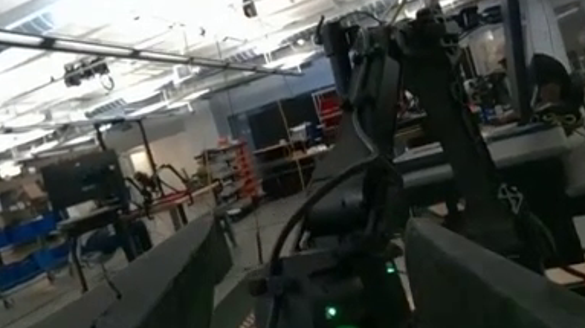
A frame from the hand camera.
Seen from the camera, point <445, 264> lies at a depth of 8.7 cm.
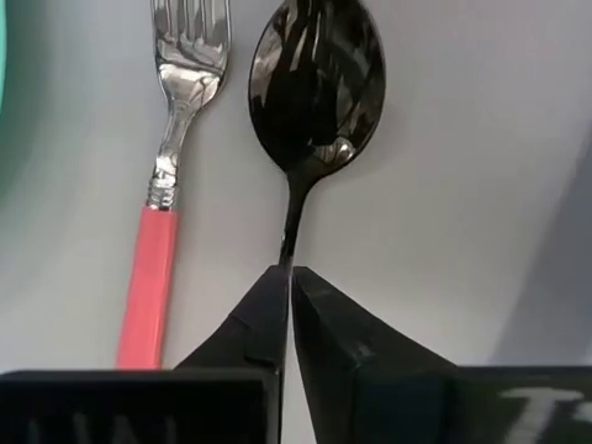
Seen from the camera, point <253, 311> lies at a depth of 7.7 cm.
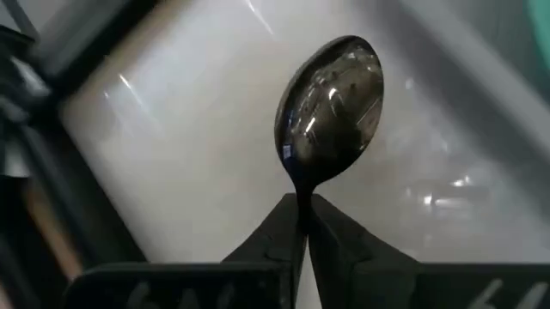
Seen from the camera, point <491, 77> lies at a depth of 10.4 cm.
